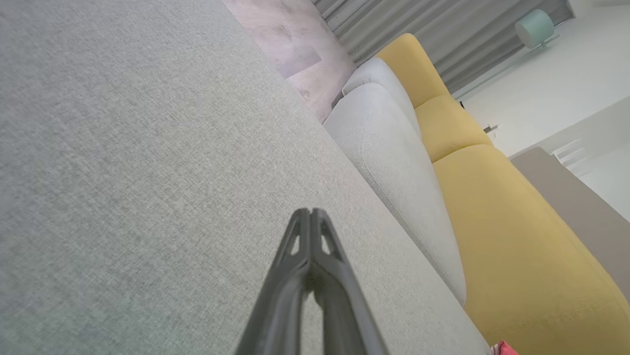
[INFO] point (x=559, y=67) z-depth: 2.268 meters
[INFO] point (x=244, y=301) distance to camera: 0.159 meters
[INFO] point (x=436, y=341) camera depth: 0.319 meters
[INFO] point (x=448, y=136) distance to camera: 1.793 meters
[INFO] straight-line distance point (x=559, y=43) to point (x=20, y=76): 3.674 meters
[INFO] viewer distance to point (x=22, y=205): 0.106 meters
